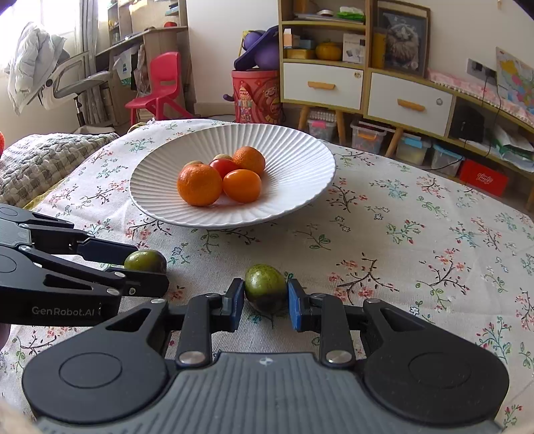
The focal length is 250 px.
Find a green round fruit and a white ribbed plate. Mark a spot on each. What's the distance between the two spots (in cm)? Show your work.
Green round fruit: at (266, 286), depth ≈ 13.2 cm
White ribbed plate: at (301, 166), depth ≈ 25.3 cm
Offset across the image ≈ 10.3 cm
Depth offset = 25.3 - 13.2 = 12.1 cm
Straight-line distance = √(offset across the image² + depth offset²) = √(10.3² + 12.1²) = 15.9 cm
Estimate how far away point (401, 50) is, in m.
0.815
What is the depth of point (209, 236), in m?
0.211
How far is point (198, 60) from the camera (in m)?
1.336
